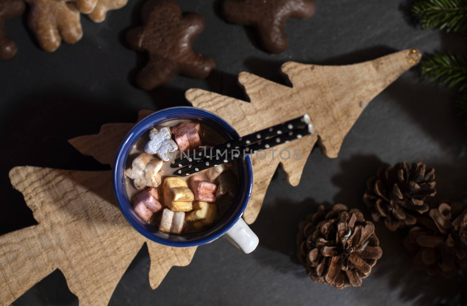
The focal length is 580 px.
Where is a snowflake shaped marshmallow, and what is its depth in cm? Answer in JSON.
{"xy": [161, 143], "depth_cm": 35.9}
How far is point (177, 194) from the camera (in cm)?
35.1
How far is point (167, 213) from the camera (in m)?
0.356
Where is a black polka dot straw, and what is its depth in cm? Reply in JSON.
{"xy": [243, 146], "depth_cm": 32.1}
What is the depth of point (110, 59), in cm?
43.2
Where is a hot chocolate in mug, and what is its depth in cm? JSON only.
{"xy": [225, 220], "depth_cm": 35.4}
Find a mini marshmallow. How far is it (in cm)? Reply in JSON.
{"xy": [145, 171], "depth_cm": 35.8}
